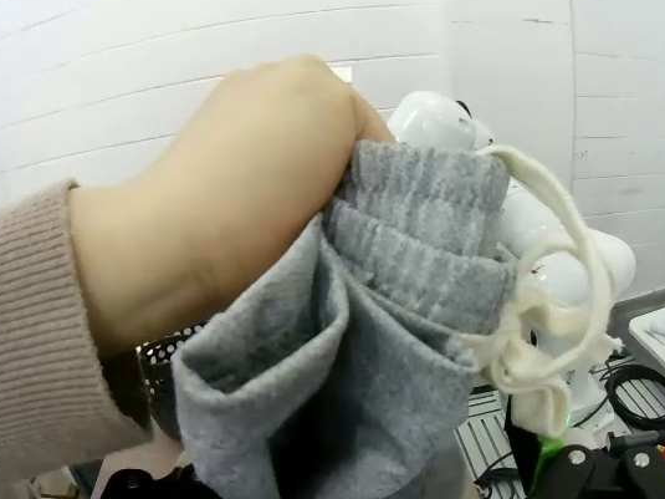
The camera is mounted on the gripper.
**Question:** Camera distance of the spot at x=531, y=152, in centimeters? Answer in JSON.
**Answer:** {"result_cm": 176.5}

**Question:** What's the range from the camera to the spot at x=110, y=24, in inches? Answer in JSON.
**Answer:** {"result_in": 58.2}

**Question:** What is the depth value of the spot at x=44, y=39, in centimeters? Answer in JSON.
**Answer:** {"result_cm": 144.5}

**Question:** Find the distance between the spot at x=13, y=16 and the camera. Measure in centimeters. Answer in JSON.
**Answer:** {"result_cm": 137.4}

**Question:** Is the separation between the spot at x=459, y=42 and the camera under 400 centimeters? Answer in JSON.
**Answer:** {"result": true}

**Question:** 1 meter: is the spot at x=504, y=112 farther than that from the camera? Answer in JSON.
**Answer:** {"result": true}

